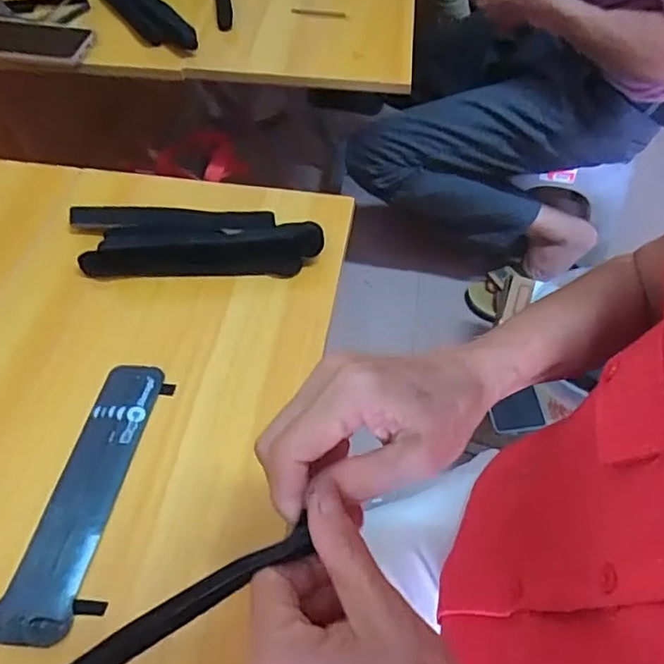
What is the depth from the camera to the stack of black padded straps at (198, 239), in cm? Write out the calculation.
Edge pixels: (71, 227), (321, 227)
True size across the view: about 23.9 cm
Size in the image = 321 - 71 = 250 px
Focal length: about 560 px
Distance from the camera = focal length * true size / size in the image = 560 * 23.9 / 250 = 53.5 cm
